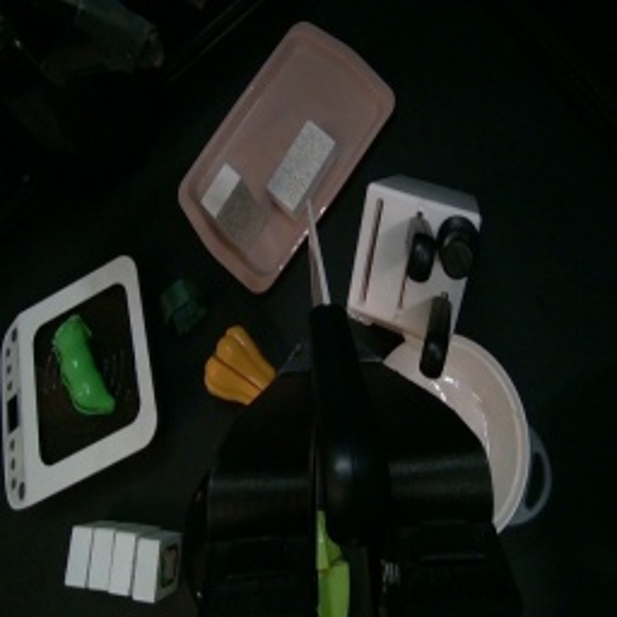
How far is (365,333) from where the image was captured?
0.364 metres

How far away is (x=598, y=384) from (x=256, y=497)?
0.349m

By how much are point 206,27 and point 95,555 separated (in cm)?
45.8

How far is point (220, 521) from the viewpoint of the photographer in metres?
0.070

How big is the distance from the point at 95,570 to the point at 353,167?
1.221 ft

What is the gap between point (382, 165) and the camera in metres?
0.401

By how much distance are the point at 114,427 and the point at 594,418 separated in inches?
16.81

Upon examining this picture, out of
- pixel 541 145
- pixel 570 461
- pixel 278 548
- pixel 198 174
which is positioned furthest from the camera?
pixel 198 174

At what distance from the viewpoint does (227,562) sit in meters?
0.068

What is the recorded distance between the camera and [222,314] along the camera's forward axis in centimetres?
40.1

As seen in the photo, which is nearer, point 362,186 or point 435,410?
point 435,410

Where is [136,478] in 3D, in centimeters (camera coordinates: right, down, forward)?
(-17.6, 13.0, 38.0)

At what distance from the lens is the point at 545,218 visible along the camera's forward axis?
353 millimetres

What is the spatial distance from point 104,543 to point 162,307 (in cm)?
16.8

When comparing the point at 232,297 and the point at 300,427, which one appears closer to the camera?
the point at 300,427

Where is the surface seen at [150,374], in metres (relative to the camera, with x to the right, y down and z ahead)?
(-0.156, 0.050, 0.368)

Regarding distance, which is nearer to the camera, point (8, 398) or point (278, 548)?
point (278, 548)

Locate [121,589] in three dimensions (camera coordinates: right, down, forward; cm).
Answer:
(-16.3, 18.3, 32.3)

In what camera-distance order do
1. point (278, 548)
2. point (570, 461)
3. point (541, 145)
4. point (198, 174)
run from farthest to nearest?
point (198, 174)
point (541, 145)
point (570, 461)
point (278, 548)

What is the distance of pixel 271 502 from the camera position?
0.230 feet

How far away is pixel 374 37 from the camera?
17.35 inches

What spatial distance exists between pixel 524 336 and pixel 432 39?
266 millimetres

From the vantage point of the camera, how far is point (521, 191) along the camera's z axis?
0.364m
